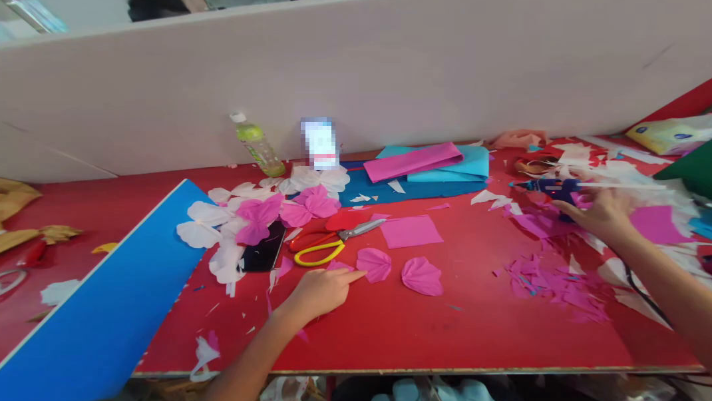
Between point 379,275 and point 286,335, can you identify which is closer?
point 286,335

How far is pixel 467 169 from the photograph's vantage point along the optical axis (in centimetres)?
52.5

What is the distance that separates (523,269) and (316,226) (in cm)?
39.2

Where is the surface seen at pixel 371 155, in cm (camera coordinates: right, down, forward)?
(4.6, -16.6, 60.8)

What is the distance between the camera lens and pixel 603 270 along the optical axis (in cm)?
32.1

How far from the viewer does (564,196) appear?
39.1 cm

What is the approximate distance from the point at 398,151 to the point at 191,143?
61.3 centimetres

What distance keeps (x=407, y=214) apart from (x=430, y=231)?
0.070 metres

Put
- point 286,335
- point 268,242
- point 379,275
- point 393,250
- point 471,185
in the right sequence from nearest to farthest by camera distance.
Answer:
point 286,335 < point 379,275 < point 393,250 < point 268,242 < point 471,185

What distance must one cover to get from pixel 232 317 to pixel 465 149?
0.691 m

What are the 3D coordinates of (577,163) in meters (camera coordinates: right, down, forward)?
(0.526, -0.115, 0.496)

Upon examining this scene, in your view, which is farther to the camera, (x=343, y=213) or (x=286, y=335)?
(x=343, y=213)

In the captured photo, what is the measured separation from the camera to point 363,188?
1.754ft

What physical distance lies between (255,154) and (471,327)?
655 millimetres

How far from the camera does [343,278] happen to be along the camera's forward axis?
30.1 centimetres

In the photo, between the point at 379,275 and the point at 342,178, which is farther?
the point at 342,178

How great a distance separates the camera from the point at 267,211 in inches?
18.48

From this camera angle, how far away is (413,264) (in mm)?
356

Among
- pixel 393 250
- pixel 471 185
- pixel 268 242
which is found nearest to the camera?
pixel 393 250

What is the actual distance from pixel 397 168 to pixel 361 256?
0.297m

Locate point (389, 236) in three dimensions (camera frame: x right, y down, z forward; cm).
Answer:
(6.8, 9.5, 41.1)

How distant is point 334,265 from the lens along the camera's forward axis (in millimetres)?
375

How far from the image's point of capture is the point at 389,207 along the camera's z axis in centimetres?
47.9
